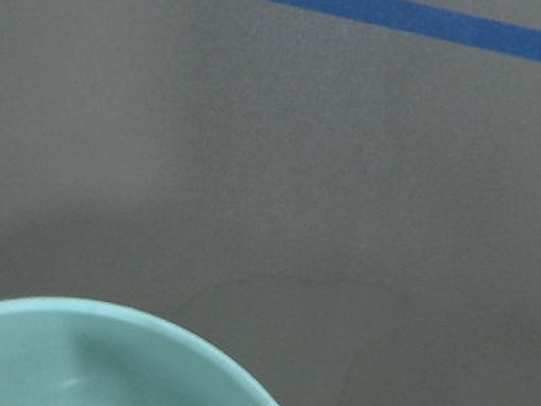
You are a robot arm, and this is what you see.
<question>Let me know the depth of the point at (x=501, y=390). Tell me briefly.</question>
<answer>Depth: 20.1 cm.</answer>
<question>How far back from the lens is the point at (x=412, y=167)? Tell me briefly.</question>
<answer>It's roughly 20.6 cm from the lens.</answer>
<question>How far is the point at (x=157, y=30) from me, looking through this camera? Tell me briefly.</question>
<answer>The depth is 20.8 cm.</answer>
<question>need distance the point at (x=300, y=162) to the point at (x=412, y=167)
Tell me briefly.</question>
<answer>Around 3.7 cm, point to point.</answer>
